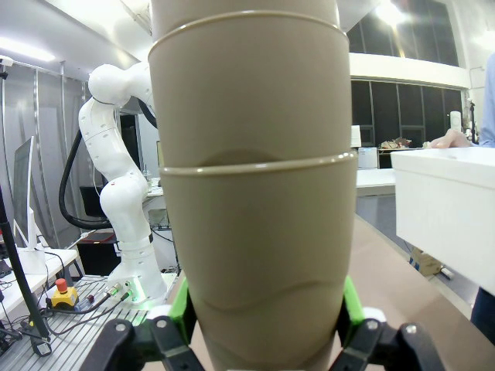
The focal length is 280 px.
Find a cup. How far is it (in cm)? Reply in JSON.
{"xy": [264, 229], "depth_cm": 8.5}
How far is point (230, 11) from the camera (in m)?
0.069
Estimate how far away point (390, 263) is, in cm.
62.6
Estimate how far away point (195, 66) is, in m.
0.074
